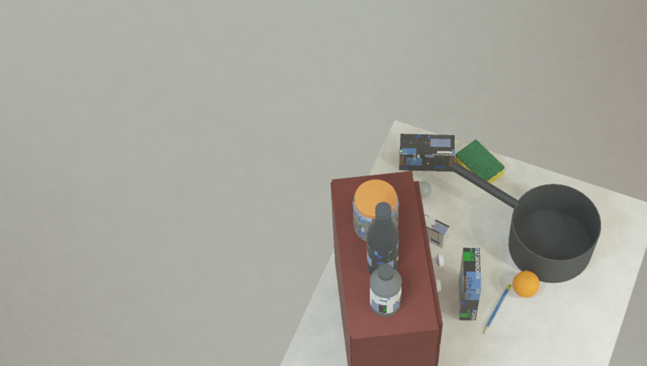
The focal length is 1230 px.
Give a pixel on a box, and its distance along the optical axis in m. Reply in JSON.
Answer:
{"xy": [426, 152], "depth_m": 2.919}

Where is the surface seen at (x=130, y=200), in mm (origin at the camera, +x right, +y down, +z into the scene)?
(-597, 55, 3795)

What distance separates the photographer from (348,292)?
95.12 inches

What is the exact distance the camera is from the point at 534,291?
2762 millimetres

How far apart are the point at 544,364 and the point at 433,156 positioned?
55.6 cm

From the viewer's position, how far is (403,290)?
2414 millimetres

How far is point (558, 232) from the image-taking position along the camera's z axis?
113.19 inches

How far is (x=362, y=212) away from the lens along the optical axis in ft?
7.81

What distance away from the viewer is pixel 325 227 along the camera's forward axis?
3.72 metres

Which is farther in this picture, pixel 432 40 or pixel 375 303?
pixel 432 40

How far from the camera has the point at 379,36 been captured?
408.9cm

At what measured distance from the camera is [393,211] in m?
2.40

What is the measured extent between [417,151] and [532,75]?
119.0 cm

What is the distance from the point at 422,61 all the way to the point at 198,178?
0.83 m

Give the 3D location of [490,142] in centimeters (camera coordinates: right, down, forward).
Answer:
(52.4, -12.8, 386.1)

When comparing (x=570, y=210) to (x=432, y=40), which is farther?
(x=432, y=40)

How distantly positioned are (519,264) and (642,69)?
4.648 feet

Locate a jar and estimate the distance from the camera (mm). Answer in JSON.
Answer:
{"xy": [368, 202], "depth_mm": 2388}
